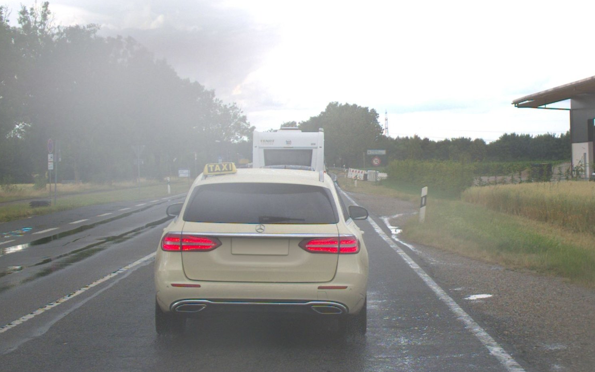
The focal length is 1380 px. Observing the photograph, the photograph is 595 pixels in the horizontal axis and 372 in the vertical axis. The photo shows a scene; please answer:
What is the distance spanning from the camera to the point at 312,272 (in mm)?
10908

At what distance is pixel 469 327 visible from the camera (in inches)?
514

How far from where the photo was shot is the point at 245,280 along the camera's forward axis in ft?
35.7

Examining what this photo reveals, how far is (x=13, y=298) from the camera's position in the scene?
15.9 metres

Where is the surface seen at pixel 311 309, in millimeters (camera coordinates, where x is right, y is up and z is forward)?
(112, -969, 10868)

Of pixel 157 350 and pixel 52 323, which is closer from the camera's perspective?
pixel 157 350

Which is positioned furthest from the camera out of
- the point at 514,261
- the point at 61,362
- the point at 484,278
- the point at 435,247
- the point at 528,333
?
the point at 435,247

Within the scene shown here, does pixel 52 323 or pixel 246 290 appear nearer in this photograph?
pixel 246 290

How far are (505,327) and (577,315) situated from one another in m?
1.62

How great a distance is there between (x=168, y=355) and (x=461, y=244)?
561 inches

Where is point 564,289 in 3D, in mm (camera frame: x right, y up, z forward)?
(3448, -1322, 17752)

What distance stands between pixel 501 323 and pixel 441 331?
62.3 inches

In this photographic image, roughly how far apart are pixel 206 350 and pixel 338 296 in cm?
113

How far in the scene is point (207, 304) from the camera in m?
10.8

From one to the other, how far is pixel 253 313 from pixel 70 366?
149 cm

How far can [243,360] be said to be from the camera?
10.7 metres

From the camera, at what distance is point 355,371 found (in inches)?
418

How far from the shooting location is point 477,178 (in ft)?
217

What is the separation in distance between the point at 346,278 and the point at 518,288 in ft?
23.5

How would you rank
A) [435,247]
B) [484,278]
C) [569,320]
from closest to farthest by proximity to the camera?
[569,320] → [484,278] → [435,247]

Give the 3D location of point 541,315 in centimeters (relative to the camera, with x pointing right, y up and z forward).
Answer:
(259, -137, 1458)

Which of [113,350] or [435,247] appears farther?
[435,247]

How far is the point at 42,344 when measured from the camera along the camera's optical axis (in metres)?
11.6
